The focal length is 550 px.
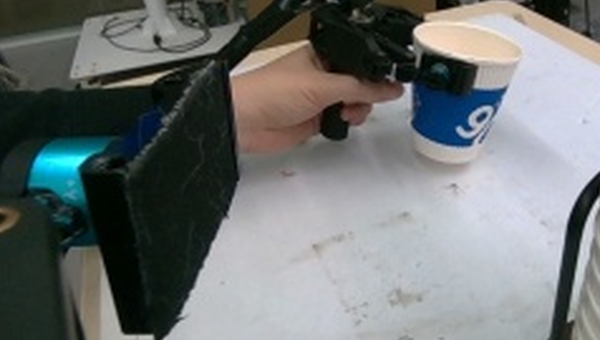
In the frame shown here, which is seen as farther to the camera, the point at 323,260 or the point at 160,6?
the point at 160,6

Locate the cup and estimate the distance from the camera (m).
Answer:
(462, 114), 0.387 m

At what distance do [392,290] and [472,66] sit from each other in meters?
0.158

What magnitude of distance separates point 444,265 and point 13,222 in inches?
12.62

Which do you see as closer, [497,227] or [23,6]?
[497,227]

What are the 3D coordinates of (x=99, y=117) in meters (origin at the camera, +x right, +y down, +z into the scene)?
(-0.136, -0.037, 0.400)

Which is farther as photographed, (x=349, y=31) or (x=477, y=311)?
(x=349, y=31)

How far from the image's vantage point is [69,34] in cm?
254.8

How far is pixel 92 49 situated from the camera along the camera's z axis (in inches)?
85.38

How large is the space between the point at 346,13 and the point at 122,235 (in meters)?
0.347

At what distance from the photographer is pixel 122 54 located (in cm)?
208.8

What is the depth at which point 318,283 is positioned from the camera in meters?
0.365

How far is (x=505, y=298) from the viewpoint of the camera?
1.081 feet

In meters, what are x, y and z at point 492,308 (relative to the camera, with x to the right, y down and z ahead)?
(0.116, 0.084, 0.325)

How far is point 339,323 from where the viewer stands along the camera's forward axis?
335 mm

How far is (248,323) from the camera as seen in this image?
34.7 cm

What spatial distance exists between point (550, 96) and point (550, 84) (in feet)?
0.086

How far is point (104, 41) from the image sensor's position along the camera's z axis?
7.283ft
